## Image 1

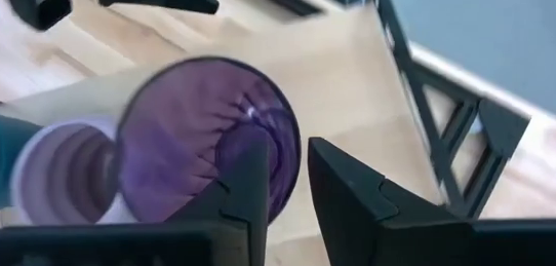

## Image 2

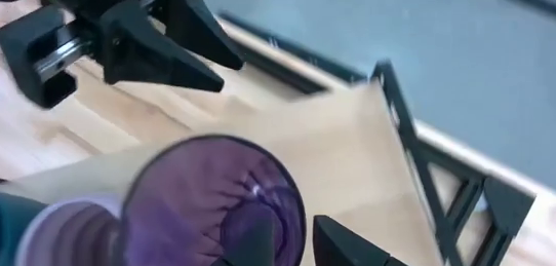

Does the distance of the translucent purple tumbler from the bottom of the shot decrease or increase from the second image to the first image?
Increase
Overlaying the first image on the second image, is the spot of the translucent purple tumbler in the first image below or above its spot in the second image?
Above
